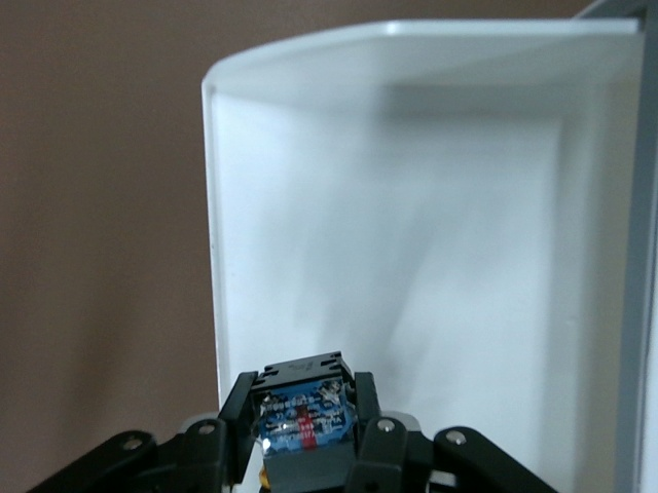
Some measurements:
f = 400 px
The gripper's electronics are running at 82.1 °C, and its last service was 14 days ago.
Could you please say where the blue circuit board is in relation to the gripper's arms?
The blue circuit board is in the middle of the gripper, between its black arms.
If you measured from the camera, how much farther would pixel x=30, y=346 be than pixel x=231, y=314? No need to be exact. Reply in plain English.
20 centimetres.
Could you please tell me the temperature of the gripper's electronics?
82.1 °C
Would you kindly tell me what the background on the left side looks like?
It is a plain, brown, slightly blurry surface.
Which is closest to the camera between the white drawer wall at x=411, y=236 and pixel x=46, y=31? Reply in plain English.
It looks like the white drawer wall at x=411, y=236 is nearer.
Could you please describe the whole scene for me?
A smooth white container or drawer-like compartment with raised edges fills much of the view, and it looks empty apart from soft shadows. A black gripper with an exposed blue circuit board is at the bottom of the photo. A plain brown area is visible on the left, and a grey edge runs along the right.
